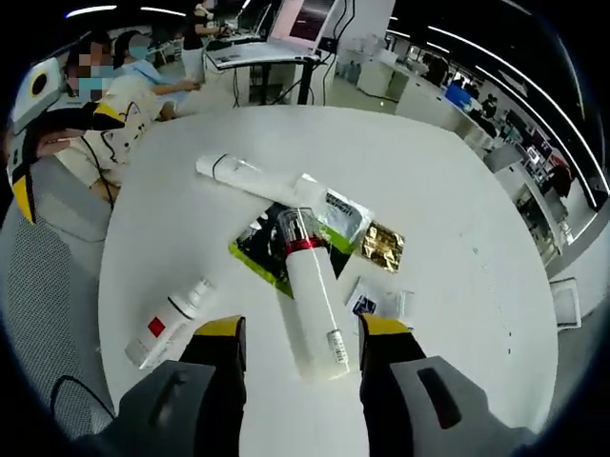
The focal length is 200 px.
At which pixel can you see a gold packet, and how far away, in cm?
[383,246], 24.8 cm

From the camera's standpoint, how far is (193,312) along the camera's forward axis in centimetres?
15.5

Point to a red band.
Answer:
(304, 245)

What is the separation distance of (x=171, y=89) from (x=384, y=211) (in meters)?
1.41

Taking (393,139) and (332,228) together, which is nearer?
(332,228)

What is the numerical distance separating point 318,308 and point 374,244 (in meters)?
0.13

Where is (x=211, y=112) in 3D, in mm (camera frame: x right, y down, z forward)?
(-218, -281, 392)

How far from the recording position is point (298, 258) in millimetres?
181

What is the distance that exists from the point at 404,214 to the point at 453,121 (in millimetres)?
2509

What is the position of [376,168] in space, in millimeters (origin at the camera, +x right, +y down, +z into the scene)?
(138, -114, 346)

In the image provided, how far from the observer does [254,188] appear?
0.26 m

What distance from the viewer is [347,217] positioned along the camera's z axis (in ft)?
0.86

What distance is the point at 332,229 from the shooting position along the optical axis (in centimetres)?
24.6

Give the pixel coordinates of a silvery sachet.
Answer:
(338, 209)

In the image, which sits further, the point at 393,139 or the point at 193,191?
the point at 393,139

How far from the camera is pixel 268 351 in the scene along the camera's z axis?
0.17 metres

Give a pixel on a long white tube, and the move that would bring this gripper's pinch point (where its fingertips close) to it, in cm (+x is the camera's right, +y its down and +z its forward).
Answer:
(253,178), offset (-7.5, -12.2, 12.5)

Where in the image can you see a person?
[124, 95]

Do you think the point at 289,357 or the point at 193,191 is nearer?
the point at 289,357

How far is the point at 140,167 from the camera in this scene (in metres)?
0.27

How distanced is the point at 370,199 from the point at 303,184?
0.352 feet

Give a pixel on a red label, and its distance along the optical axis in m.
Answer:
(156,326), 0.131 m

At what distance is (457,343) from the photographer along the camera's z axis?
0.18 meters
